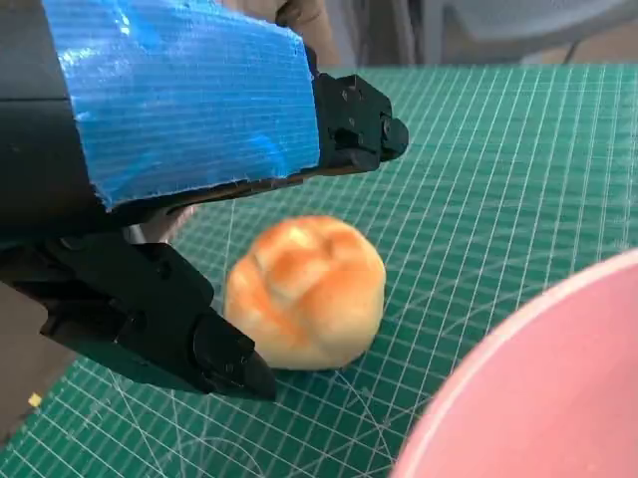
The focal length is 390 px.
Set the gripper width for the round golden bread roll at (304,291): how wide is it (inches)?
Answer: Approximately 3.0 inches.
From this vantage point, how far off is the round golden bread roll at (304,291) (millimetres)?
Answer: Approximately 166 millimetres.
